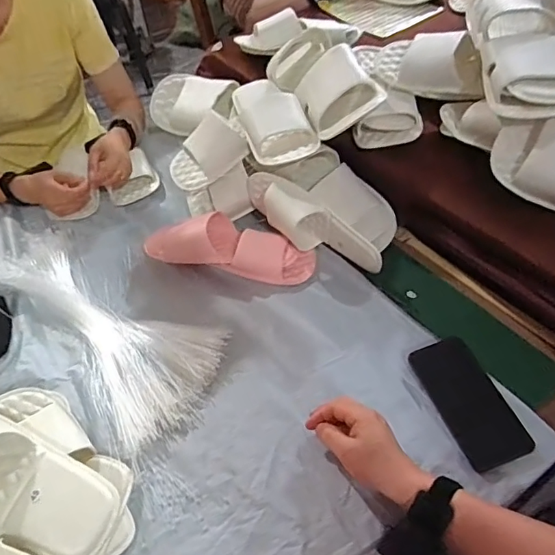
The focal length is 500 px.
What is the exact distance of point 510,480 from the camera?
0.553 metres

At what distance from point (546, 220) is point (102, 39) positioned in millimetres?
886

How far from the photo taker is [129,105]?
1065 millimetres

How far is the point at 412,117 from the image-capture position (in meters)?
0.796

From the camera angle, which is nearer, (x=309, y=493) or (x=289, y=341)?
(x=309, y=493)

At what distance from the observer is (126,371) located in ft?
2.155

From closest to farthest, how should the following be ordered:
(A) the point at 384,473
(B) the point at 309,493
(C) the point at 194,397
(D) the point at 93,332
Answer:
1. (A) the point at 384,473
2. (B) the point at 309,493
3. (C) the point at 194,397
4. (D) the point at 93,332

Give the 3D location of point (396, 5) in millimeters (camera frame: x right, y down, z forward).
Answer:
(246, -561, 1112)

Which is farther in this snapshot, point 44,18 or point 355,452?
point 44,18

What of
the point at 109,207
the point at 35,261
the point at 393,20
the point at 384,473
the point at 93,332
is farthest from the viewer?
the point at 393,20

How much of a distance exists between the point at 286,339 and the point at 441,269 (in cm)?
26.6

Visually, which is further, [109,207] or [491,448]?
[109,207]

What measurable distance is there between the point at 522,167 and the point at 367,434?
41.1 cm

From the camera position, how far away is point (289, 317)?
2.345ft

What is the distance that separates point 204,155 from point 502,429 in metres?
0.563

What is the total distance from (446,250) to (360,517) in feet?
1.340

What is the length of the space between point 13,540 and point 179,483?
0.178m

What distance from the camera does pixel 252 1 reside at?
1211 millimetres

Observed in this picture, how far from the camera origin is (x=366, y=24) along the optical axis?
3.540 ft

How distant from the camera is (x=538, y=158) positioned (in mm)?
664

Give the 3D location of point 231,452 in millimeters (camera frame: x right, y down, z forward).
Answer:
(-56, 215, 591)

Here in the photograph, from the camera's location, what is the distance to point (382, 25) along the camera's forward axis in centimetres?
105.8

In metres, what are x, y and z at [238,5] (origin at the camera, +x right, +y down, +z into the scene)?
(-0.095, -0.634, 1.242)
